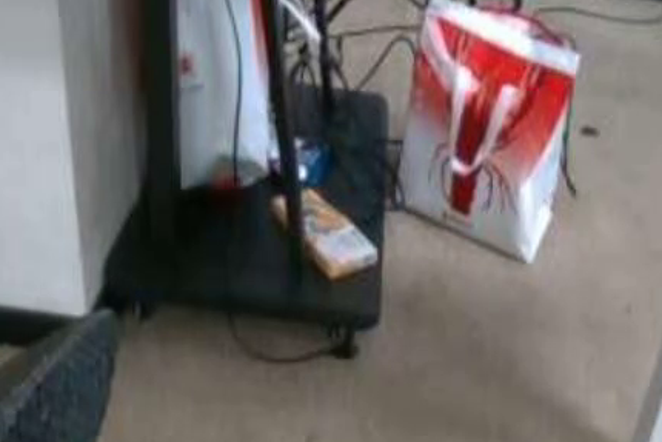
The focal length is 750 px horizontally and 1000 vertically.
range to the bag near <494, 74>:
1.31 metres
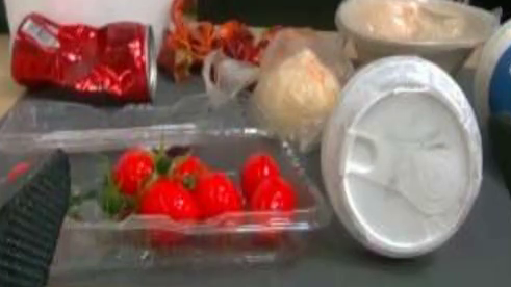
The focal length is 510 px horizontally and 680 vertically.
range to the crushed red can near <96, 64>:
0.44 metres
